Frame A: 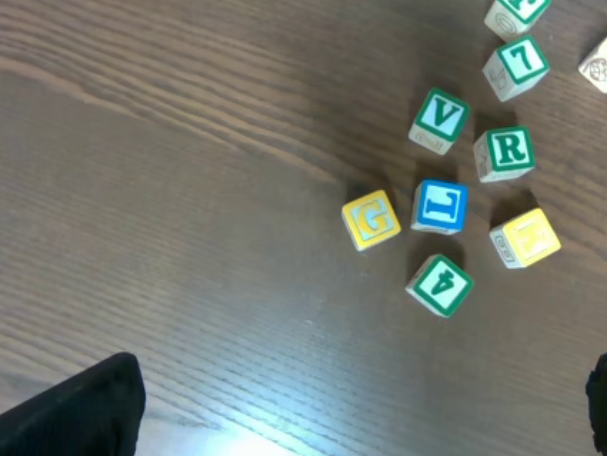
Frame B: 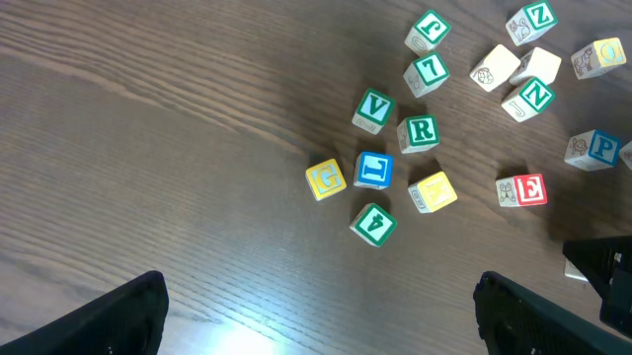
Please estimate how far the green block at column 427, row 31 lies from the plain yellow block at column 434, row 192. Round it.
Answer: 0.17 meters
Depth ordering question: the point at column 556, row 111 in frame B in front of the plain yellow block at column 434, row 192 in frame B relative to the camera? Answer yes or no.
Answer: No
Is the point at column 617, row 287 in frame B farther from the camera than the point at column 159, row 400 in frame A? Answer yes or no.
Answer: No
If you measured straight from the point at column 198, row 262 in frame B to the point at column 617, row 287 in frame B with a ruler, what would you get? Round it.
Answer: 0.35 meters
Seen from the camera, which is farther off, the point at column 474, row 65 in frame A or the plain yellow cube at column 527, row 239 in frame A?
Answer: The point at column 474, row 65 in frame A
